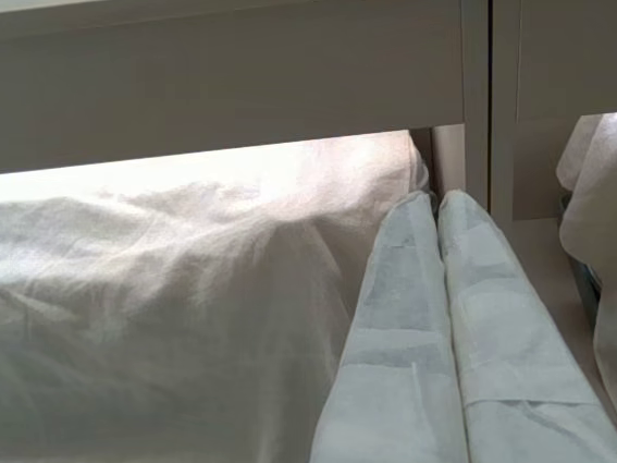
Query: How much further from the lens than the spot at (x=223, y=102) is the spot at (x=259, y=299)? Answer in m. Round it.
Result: Around 0.25 m
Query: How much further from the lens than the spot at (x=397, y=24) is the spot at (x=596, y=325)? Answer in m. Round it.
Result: Around 0.34 m
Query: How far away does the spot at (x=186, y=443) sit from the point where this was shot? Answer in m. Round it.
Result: Around 0.73 m
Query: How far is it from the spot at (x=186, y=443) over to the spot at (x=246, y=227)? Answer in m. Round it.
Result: Around 0.24 m
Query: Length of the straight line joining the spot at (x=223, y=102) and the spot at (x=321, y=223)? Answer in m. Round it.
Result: Around 0.25 m
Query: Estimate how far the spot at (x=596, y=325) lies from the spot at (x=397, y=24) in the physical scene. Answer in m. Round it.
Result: Around 0.48 m
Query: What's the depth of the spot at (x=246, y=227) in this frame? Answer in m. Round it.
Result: Around 0.68 m
